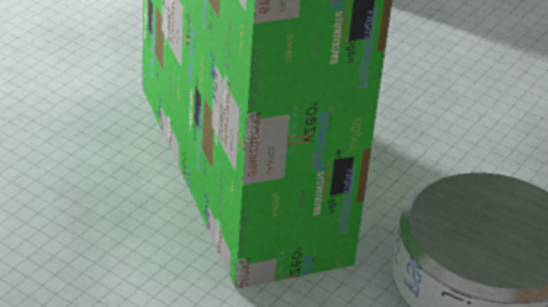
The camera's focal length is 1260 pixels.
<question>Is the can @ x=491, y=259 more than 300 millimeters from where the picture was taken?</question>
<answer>Yes.</answer>
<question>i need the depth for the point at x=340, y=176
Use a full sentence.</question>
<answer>The depth at the point at x=340, y=176 is 558 millimeters.</answer>
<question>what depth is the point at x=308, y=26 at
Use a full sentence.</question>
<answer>The camera sees the point at x=308, y=26 at a depth of 500 millimeters.</answer>
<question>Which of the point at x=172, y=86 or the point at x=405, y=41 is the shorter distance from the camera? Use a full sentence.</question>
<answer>Measured from the camera, the closer of the point at x=172, y=86 and the point at x=405, y=41 is the point at x=172, y=86.</answer>
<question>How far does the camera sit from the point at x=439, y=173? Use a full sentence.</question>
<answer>The point at x=439, y=173 appears at a camera distance of 656 millimeters.</answer>
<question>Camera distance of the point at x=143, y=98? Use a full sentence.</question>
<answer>The z-distance from the camera to the point at x=143, y=98 is 690 millimeters.</answer>
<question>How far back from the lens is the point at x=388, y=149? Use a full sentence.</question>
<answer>The z-distance from the camera to the point at x=388, y=149 is 670 millimeters.</answer>
